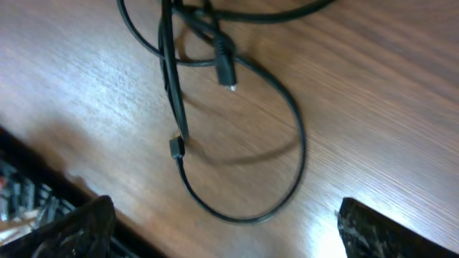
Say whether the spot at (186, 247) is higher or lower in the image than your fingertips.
lower
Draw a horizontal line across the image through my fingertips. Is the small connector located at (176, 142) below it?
no
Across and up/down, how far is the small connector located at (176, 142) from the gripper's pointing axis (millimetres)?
left by 55 mm, then down by 44 mm
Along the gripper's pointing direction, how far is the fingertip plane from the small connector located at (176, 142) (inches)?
5.7 in
